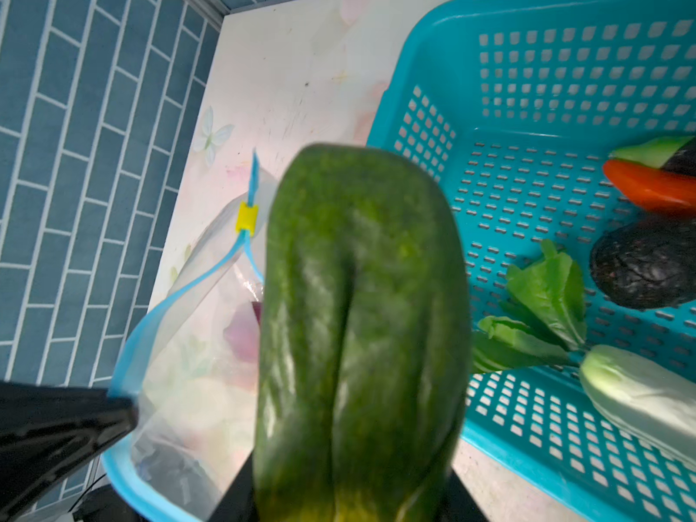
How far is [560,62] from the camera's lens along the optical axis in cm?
21.7

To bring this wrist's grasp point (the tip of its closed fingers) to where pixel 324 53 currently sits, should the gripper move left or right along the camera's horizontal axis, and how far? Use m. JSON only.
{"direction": "left", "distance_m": 0.030}

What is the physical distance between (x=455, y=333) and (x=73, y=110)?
0.670 m

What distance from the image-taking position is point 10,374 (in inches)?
19.10

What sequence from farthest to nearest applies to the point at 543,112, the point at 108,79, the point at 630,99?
the point at 108,79 > the point at 543,112 > the point at 630,99

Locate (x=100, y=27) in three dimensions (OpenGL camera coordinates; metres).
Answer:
(-0.401, 0.352, -0.482)

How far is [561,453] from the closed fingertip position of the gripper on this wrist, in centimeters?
16.1

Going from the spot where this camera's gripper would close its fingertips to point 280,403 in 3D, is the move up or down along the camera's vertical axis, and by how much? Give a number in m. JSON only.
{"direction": "up", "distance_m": 0.026}

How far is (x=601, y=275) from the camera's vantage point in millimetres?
210

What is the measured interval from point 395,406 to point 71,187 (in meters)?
0.665

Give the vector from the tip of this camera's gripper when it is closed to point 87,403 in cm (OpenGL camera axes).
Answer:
(-9.3, 0.5, -1.2)

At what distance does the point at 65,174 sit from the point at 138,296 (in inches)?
9.82

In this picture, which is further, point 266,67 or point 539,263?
point 266,67

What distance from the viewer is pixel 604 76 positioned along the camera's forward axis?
212 millimetres

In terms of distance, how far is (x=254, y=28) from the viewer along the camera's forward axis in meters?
0.526

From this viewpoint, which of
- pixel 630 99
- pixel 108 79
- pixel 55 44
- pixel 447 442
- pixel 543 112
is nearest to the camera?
pixel 447 442

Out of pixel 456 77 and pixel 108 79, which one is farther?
pixel 108 79

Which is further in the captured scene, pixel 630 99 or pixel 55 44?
pixel 55 44

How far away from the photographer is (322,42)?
436mm

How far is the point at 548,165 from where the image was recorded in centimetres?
27.3

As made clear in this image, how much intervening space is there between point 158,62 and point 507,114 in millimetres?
613

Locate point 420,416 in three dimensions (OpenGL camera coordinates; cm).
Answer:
(1.5, -3.1, -6.1)

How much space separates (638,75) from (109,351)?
0.852 metres

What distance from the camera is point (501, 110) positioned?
27.5cm

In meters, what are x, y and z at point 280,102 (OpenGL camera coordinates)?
(-0.106, 0.231, -0.467)

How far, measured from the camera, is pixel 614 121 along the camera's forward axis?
23.7 centimetres

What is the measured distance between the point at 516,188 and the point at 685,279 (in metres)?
0.132
